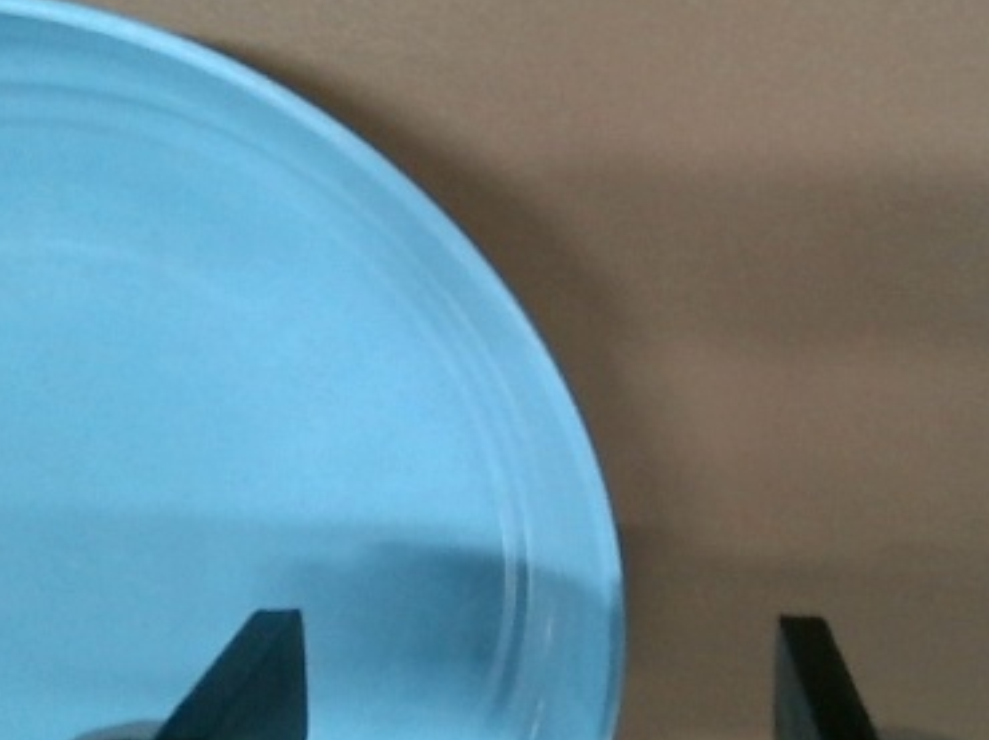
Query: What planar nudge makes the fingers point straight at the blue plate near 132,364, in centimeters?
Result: 7.0 left and 4.5 up
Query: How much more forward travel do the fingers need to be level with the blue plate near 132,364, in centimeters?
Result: 1.5
